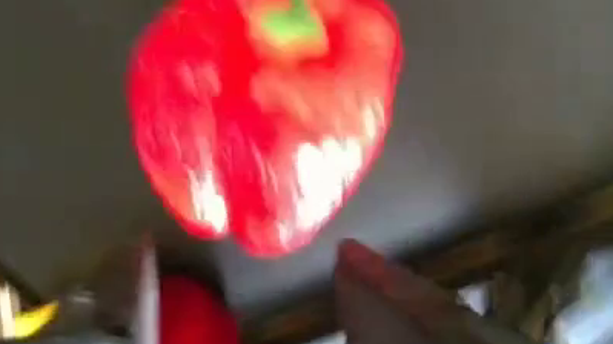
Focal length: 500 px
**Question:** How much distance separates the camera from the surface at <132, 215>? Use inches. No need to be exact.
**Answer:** Somewhere near 8 inches.

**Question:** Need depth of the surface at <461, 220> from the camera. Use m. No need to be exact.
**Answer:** Maybe 0.20 meters.

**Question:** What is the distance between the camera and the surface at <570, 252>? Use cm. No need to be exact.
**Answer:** Close to 19 centimeters.

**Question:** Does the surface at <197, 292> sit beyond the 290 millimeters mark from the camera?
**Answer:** No.

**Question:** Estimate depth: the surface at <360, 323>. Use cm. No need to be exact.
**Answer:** Depth: 9 centimeters.

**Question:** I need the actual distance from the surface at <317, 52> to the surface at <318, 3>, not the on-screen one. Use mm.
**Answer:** That's roughly 13 millimeters.

